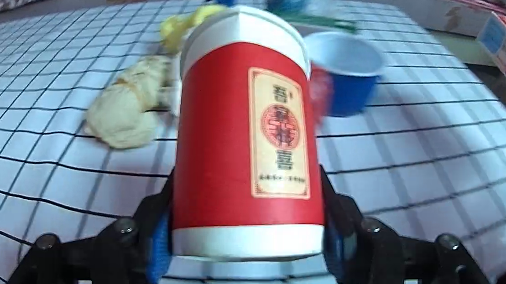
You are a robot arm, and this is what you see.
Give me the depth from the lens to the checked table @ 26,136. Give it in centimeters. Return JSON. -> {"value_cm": 22}
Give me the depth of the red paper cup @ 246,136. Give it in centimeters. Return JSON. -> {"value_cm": 7}
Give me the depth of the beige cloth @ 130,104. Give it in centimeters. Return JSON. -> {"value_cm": 22}
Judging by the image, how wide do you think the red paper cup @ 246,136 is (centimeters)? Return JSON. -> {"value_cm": 4}
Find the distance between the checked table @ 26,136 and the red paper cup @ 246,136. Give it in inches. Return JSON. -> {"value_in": 11}
